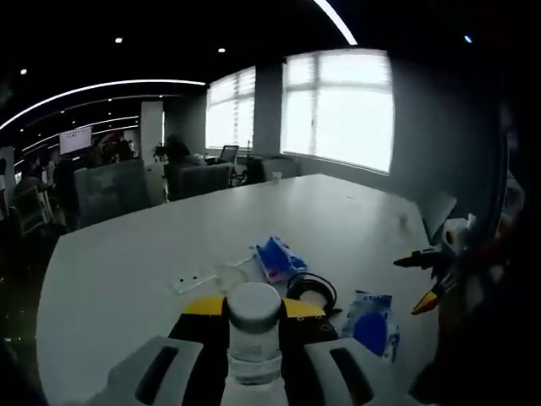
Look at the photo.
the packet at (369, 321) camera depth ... 26.9 centimeters.
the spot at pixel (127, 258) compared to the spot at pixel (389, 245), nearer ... The spot at pixel (127, 258).
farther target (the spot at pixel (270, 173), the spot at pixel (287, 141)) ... The spot at pixel (287, 141).
